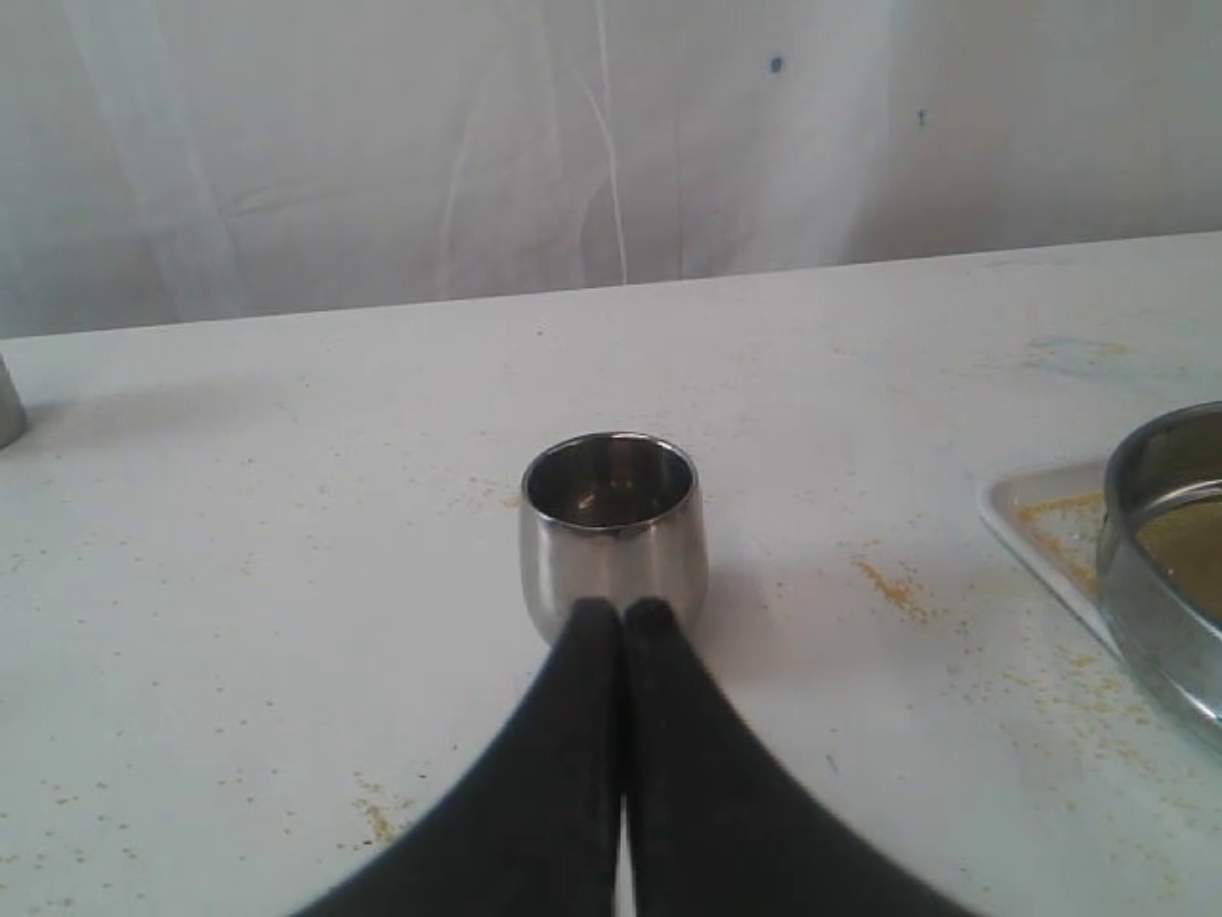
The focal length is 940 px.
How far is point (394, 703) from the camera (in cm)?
35.8
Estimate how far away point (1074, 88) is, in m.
0.727
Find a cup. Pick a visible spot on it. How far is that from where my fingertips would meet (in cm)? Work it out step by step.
Where the fingertips would meet: pixel (621, 666), depth ≈ 12.0 cm
Cup: pixel (615, 533), depth ≈ 32.7 cm
Forward = object depth − fingertip depth = 32.7 − 12.0 = 20.7 cm
Right of the fingertips ≈ 0.1 cm
Down from the fingertips ≈ 0.9 cm
Total distance = √(forward² + right² + down²) = √(20.7² + 0.1² + 0.9²) = 20.7 cm
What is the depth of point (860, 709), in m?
0.343
